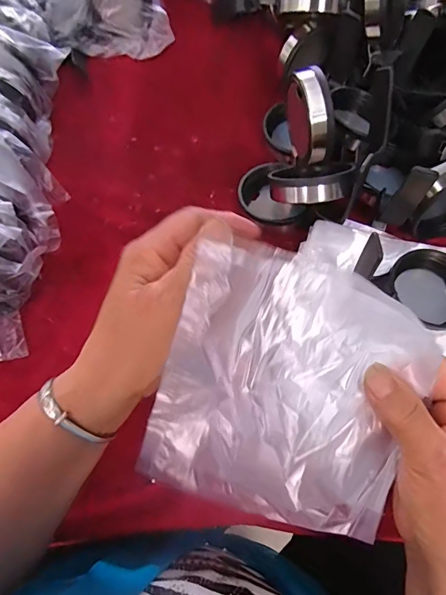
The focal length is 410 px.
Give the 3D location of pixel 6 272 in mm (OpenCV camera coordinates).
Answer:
(-156, -16, 308)

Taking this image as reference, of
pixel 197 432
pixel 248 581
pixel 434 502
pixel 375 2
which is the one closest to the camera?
pixel 434 502

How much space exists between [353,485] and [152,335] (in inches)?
5.81

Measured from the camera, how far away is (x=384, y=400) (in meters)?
0.212

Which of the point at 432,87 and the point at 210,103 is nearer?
the point at 432,87

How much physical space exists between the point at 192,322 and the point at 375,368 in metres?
0.103

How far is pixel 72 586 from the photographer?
0.236 meters

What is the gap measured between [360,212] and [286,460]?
0.285m

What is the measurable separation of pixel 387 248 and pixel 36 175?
1.051 ft

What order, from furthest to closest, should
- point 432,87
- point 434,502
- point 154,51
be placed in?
point 154,51
point 432,87
point 434,502

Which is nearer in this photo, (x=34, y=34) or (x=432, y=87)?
(x=432, y=87)

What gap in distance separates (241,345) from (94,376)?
3.24 inches

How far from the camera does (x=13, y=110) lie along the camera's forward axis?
1.314 ft

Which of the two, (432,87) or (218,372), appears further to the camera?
(432,87)

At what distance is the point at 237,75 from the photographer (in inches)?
19.39

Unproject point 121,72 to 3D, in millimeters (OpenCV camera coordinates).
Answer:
(-113, -253, 504)

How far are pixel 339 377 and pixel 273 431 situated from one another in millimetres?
49

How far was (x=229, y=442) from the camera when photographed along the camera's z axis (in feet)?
0.771

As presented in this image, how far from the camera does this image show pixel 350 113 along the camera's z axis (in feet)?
1.358

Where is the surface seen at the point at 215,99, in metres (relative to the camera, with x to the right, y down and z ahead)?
(-0.007, -0.215, 0.477)

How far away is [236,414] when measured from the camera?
234 mm

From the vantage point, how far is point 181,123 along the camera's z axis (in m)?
0.462

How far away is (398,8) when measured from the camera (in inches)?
16.23
